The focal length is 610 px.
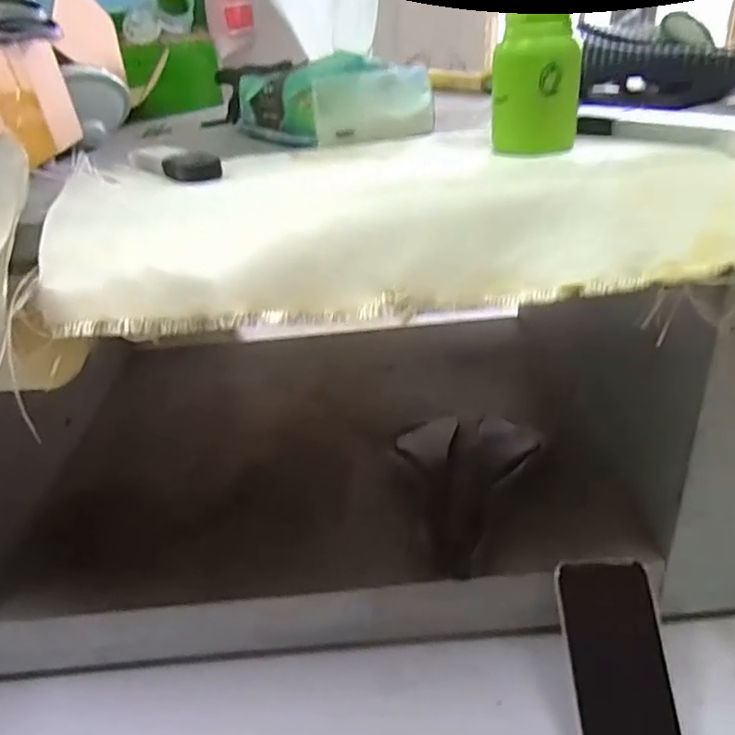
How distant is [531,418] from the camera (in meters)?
0.689

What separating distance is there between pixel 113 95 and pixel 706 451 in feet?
1.910

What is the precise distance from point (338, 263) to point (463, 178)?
0.087m

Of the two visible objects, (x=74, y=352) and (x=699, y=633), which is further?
(x=699, y=633)

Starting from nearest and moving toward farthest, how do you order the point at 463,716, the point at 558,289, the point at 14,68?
the point at 558,289 < the point at 14,68 < the point at 463,716

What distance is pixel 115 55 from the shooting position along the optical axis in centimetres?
59.3

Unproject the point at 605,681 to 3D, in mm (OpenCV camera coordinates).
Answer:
(185, 244, 473)

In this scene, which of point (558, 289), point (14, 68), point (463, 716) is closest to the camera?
point (558, 289)

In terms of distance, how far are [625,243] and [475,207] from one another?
0.261 feet

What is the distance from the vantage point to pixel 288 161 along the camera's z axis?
392 mm

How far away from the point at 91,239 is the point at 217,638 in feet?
1.227

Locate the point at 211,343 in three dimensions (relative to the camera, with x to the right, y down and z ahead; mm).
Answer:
(-236, -36, 920)

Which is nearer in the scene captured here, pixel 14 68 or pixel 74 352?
pixel 74 352

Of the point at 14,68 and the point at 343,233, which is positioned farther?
the point at 14,68

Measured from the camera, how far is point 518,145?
35.6 cm

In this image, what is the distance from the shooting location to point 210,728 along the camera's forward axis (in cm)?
51.6

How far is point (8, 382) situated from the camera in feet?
0.963

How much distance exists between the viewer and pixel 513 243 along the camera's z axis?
1.059 feet

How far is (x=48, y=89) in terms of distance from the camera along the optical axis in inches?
18.02

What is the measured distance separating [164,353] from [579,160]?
0.707 meters

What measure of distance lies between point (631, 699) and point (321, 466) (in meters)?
0.355

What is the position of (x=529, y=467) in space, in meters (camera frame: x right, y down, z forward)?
(0.162, 0.100, 0.608)

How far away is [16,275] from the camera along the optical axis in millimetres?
316
